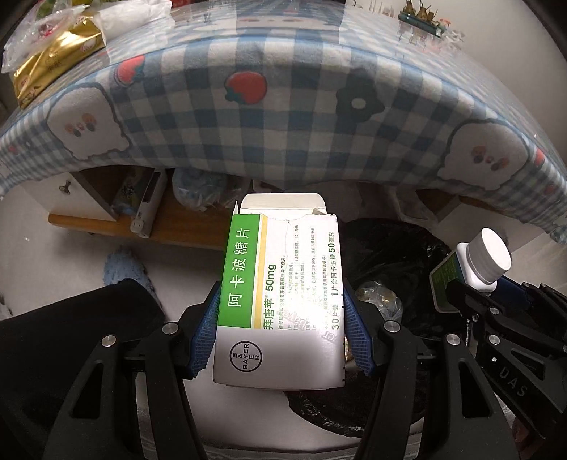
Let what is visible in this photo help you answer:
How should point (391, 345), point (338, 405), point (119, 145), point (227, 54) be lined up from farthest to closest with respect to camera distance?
point (338, 405) > point (119, 145) > point (227, 54) > point (391, 345)

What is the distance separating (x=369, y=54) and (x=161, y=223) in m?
0.395

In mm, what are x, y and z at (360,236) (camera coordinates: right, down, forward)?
(100, 8, 278)

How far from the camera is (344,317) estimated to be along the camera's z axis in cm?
9.6

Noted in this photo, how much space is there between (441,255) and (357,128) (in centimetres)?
24.3

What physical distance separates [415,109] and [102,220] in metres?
0.527

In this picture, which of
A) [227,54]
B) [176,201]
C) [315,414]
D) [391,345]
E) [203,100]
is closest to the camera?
[391,345]

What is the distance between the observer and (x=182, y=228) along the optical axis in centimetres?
36.2

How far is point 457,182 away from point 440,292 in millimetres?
101

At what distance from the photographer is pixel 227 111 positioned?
0.384 ft

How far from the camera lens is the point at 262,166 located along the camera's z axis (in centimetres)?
15.6

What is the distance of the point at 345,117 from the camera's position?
0.118 m

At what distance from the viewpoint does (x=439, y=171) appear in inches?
5.89

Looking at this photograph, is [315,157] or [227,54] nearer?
[227,54]

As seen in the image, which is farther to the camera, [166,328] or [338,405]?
[338,405]

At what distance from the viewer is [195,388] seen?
0.365 m

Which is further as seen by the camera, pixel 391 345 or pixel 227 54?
pixel 227 54

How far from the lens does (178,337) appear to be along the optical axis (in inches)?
2.73

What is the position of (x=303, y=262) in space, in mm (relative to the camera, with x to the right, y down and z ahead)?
(10, 16, 111)

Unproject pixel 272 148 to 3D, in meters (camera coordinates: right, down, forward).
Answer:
(-0.007, -0.054, 0.142)

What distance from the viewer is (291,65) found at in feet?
0.298

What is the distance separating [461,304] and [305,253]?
11.4 centimetres

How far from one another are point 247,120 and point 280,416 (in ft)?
1.693
